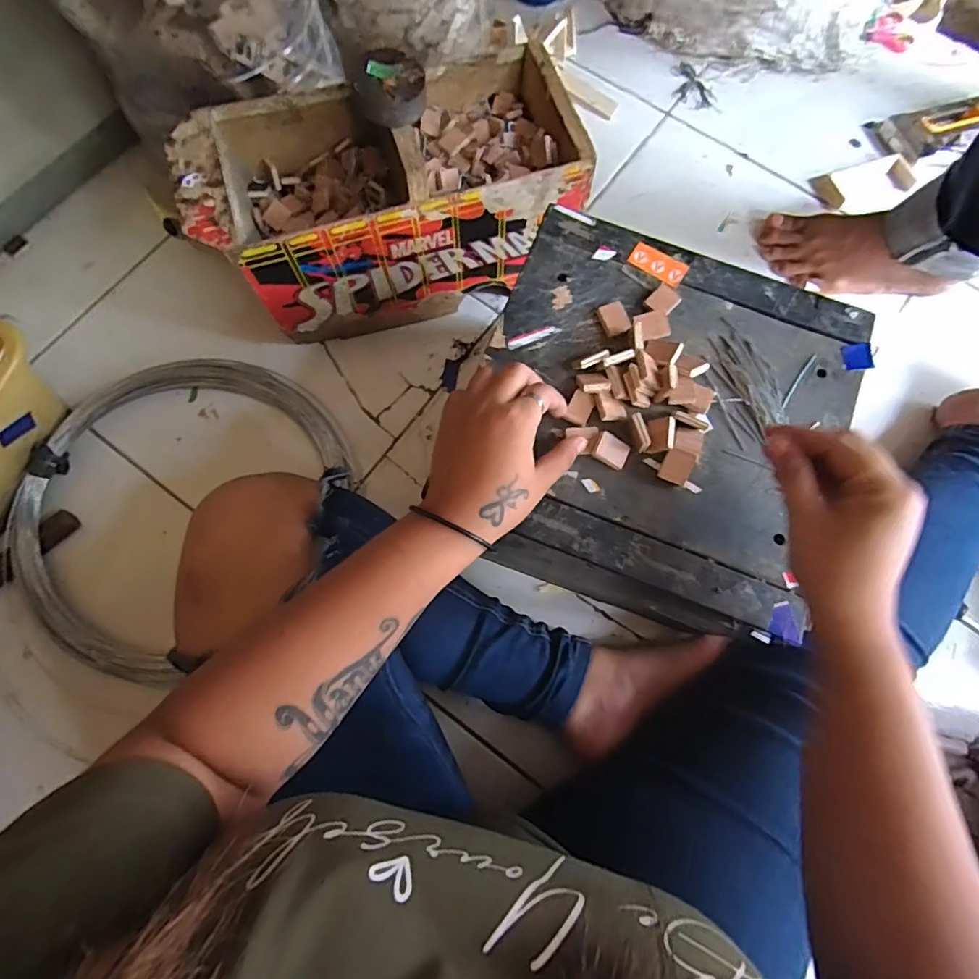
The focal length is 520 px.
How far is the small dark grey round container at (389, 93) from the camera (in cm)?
44.0
